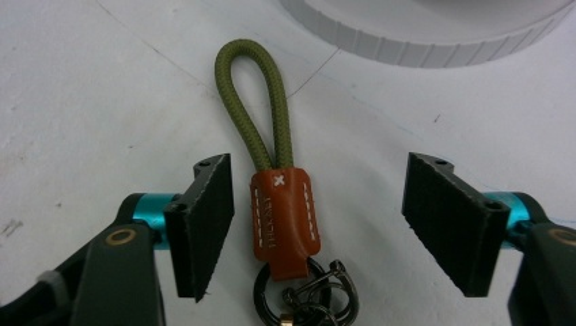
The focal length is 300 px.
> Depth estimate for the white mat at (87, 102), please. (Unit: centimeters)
14.0
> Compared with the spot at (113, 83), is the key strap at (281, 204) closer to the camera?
yep
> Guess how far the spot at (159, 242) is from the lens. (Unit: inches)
2.7
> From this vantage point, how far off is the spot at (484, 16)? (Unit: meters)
0.124
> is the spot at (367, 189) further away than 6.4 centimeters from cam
yep
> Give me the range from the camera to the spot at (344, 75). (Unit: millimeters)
136
